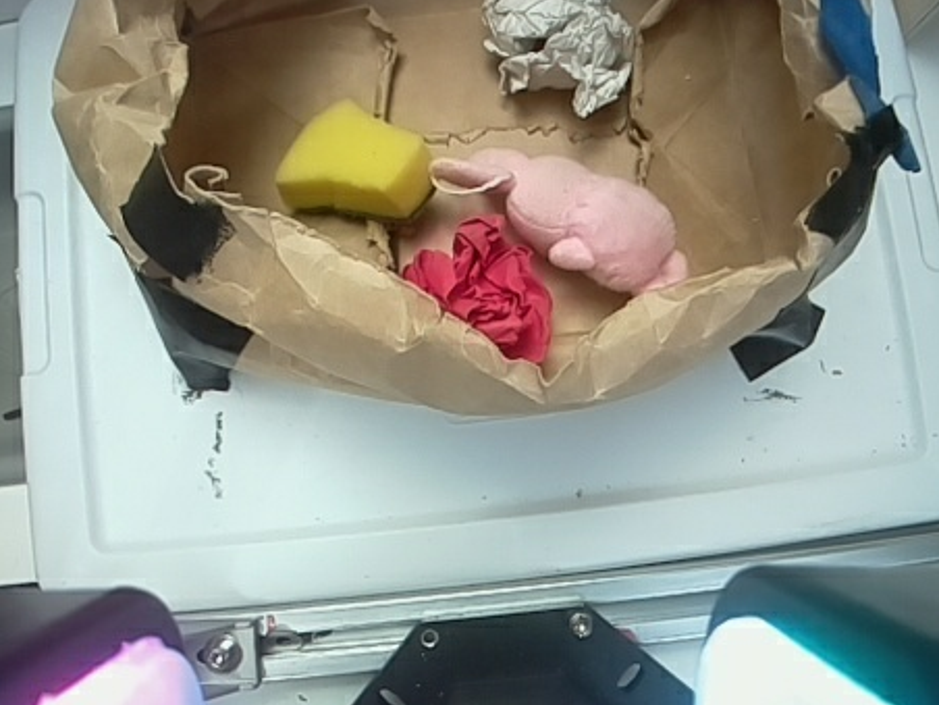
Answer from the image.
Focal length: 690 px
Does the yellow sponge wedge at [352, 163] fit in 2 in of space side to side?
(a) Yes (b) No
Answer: (a) Yes
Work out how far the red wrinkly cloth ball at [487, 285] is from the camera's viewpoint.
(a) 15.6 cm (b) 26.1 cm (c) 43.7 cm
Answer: (b) 26.1 cm
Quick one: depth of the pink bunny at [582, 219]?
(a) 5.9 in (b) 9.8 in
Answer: (b) 9.8 in
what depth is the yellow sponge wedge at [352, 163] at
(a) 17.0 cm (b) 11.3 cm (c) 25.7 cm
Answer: (c) 25.7 cm
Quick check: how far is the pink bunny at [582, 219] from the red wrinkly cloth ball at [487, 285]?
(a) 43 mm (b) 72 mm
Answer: (a) 43 mm
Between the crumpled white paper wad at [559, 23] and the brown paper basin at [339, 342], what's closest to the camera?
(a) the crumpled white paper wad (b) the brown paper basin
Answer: (b) the brown paper basin
